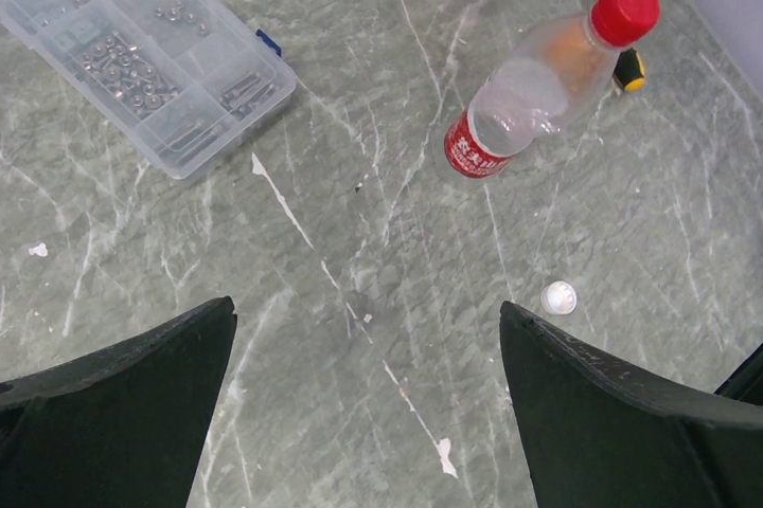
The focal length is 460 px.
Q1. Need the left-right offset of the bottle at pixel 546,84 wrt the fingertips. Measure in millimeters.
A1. 109 millimeters to the right.

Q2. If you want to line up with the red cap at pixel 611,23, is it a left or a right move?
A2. Right.

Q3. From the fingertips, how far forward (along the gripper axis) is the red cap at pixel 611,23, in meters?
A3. Approximately 0.172 meters.

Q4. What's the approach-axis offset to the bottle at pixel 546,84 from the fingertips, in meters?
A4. Approximately 0.195 meters.

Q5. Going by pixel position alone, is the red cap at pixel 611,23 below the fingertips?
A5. No.

